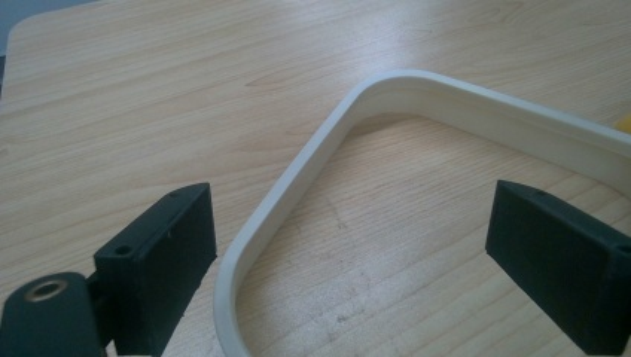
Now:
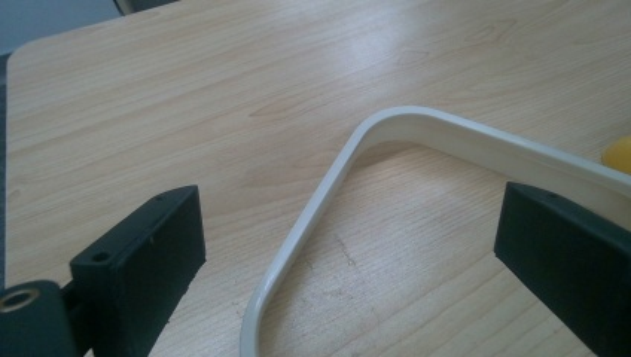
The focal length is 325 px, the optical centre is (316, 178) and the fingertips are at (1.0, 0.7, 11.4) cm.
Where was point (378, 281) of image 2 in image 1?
[370, 246]
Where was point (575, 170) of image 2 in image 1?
[583, 134]
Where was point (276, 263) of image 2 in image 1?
[252, 223]
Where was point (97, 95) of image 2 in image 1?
[94, 65]
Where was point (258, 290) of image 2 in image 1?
[232, 249]
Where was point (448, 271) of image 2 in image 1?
[445, 238]
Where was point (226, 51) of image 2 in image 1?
[227, 26]
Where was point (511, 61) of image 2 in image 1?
[516, 40]
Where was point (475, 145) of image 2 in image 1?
[476, 112]
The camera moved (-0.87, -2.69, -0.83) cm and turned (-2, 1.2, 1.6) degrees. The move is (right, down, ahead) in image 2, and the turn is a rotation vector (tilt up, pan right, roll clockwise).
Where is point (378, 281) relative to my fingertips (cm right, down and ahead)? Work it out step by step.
Match in image 1: (370, 246)
Lens distortion: small
Corrected for the turn = (370, 246) rotated by (2, -1.2, -1.6) degrees = (364, 233)
Disparity in y = 233 - 281 = -48 px
Pixels from centre = 233 - 178 = 55 px
Depth = (focal length * move down - pixels from centre * move ahead) / disparity = (325 * (-2.69) - 55 * (-0.83)) / (-48) = (-874.25 - (-45.65)) / (-48) = -828.6 / (-48) = 17.3 cm
Right of the camera = (x - centre x) * depth / focal length = (378 - 316) * 17.3 / 325 = 3.3 cm
Down from the camera = (y - centre y) * depth / focal length = (281 - 178) * 17.3 / 325 = 5.5 cm
From the fingertips = (right, down, depth) - fingertips = (3.3, 5.5, 17.3) - (1.0, 0.7, 11.4) = (2.3, 4.8, 5.9) cm
Would closing now pinch that exact spot? no
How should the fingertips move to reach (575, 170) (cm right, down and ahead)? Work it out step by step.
Match in image 1: (583, 134)
Lens distortion: small
Corrected for the turn = (583, 134) rotated by (2, -1.2, -1.6) degrees = (572, 116)
Disparity in y = 116 - 170 = -54 px
Pixels from centre = 116 - 178 = -62 px
Depth = (focal length * move down - pixels from centre * move ahead) / disparity = (325 * (-2.69) - (-62) * (-0.83)) / (-54) = (-874.25 - 51.46) / (-54) = -925.71 / (-54) = 17.1 cm
Right of the camera: about 13.8 cm
Down from the camera: about -0.4 cm
From the fingertips = (right, down, depth) - fingertips = (13.8, -0.4, 17.1) - (1.0, 0.7, 11.4) = (12.8, -1.1, 5.7) cm
Would closing now pinch that exact spot? no
